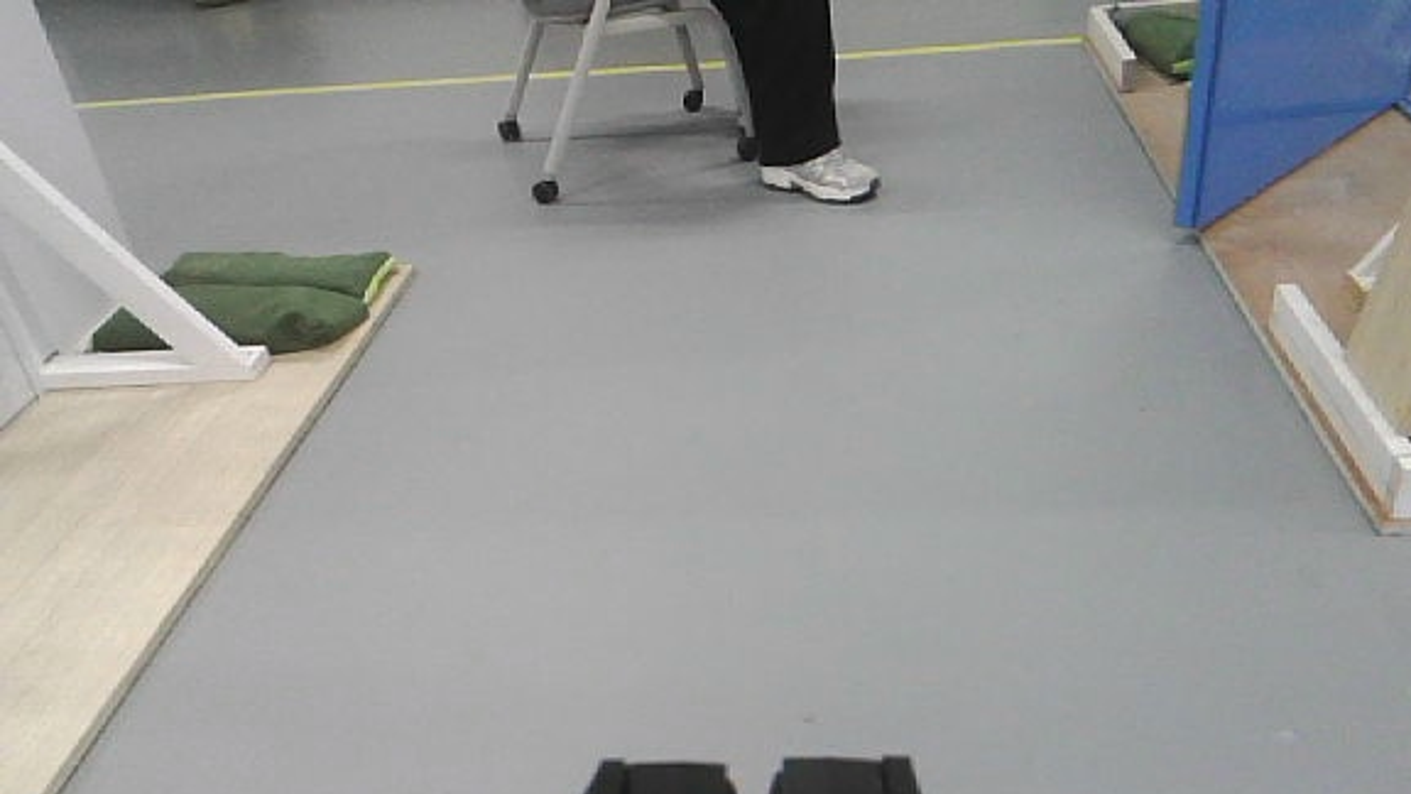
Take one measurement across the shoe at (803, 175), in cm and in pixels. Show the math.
Physical size ≈ 26.3 cm
Edges: (763, 175), (878, 175)
Size in the image = 878 − 763 = 115 px
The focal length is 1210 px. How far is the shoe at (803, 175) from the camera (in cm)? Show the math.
Depth = focal length × physical size / size in the image = 1210 × 26.3 / 115 = 276.7 cm
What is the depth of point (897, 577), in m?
1.541
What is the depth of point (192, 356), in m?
2.089
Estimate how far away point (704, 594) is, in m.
1.543
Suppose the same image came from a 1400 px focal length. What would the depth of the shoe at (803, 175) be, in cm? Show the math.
Depth = focal length × physical size / size in the image = 1400 × 26.3 / 115 = 320.2 cm
